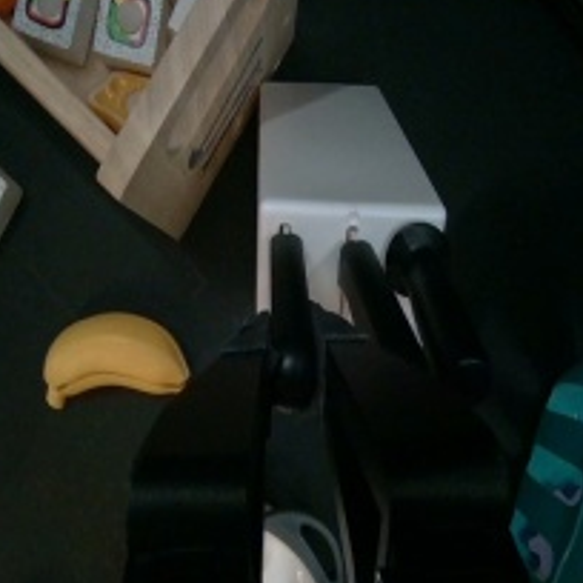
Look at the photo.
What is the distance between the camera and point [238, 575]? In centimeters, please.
Roughly 7 cm from the viewpoint.
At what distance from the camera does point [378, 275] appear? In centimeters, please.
It's about 15 cm away.
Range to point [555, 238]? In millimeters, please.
Its depth is about 319 mm.
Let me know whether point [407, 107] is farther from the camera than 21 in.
No.
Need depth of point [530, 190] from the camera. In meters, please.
I'd estimate 0.32 m.
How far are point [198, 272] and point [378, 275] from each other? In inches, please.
Straight line: 7 in.
